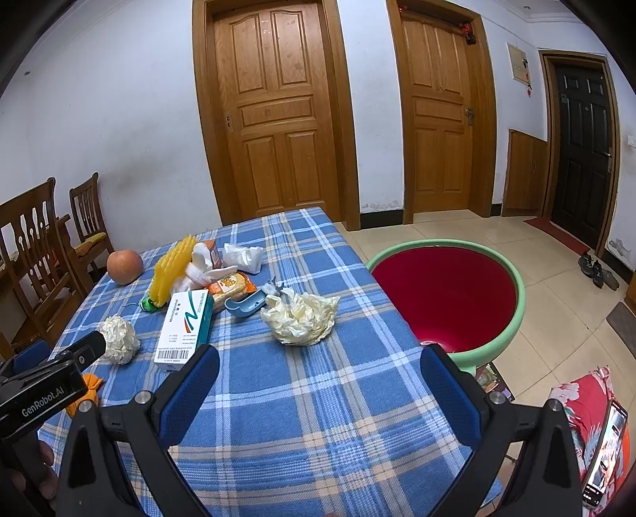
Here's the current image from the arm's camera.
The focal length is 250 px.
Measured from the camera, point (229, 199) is 157.4 centimetres away.
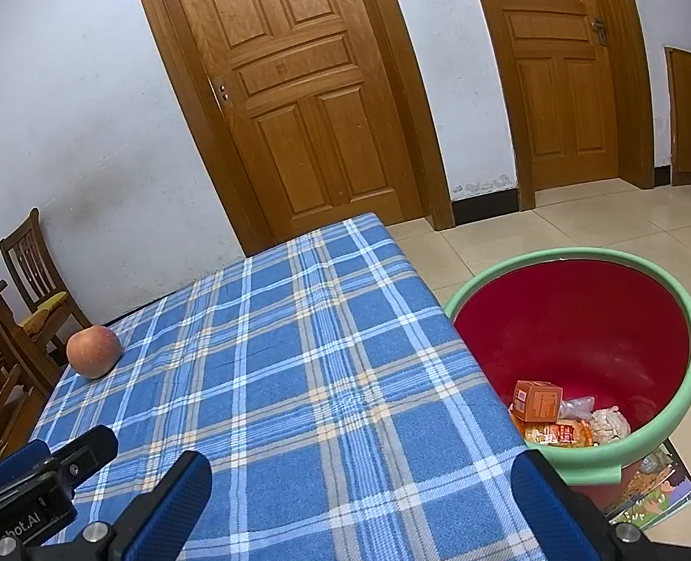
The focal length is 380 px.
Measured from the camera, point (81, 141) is 136.3 centimetres away.
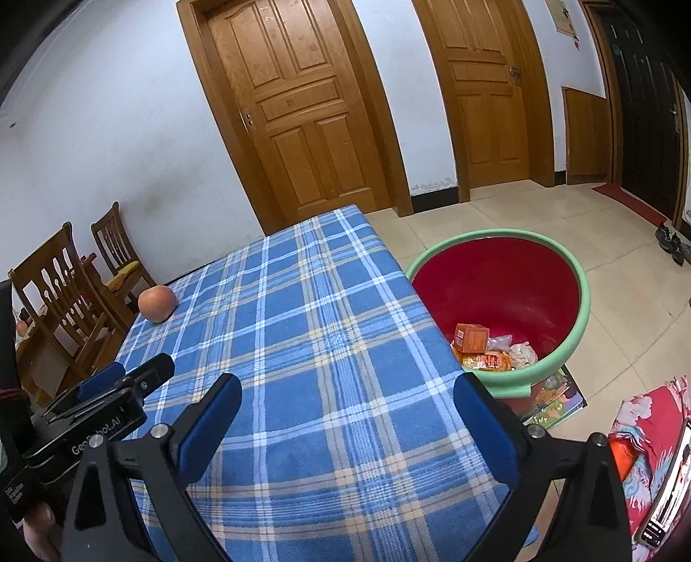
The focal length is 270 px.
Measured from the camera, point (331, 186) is 172.5 centimetres away.
